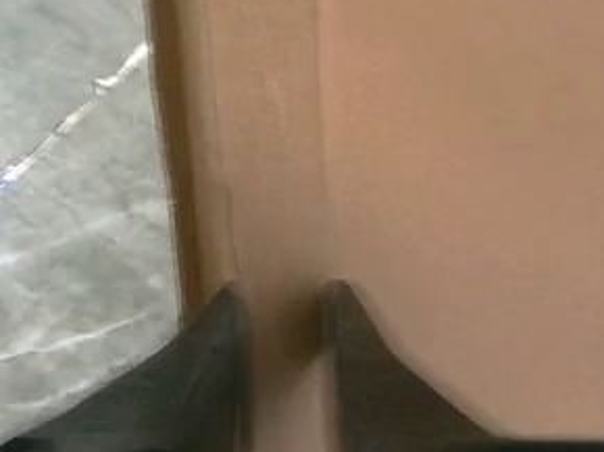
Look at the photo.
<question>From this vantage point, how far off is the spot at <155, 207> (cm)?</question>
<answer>~24.1 cm</answer>
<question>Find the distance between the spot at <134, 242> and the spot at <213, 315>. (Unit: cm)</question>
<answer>~12.4 cm</answer>
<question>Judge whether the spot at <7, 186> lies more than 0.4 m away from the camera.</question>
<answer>Nope</answer>
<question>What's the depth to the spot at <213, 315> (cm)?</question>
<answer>~12.4 cm</answer>
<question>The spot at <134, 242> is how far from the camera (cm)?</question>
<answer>~24.2 cm</answer>
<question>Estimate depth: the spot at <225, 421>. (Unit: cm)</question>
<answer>~10.5 cm</answer>
